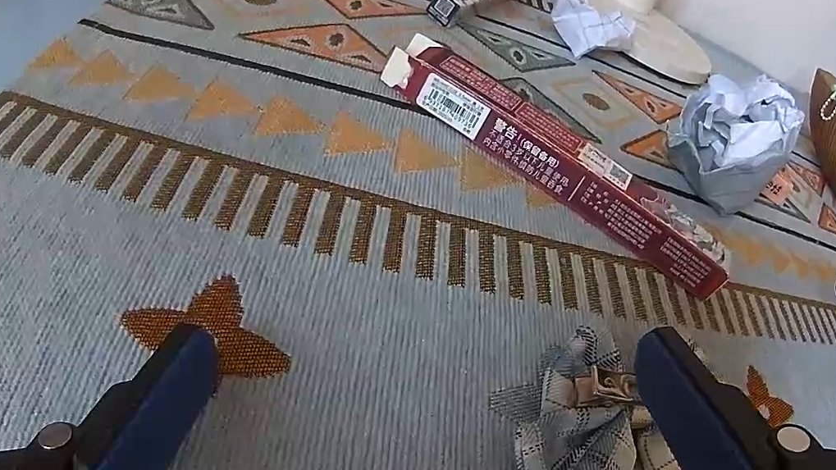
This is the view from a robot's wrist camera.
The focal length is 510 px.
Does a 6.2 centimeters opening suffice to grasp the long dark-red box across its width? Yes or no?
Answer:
yes
